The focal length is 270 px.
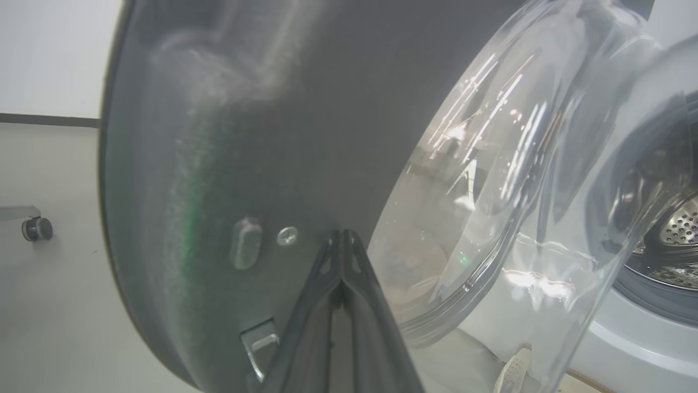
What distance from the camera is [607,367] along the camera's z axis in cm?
40.5
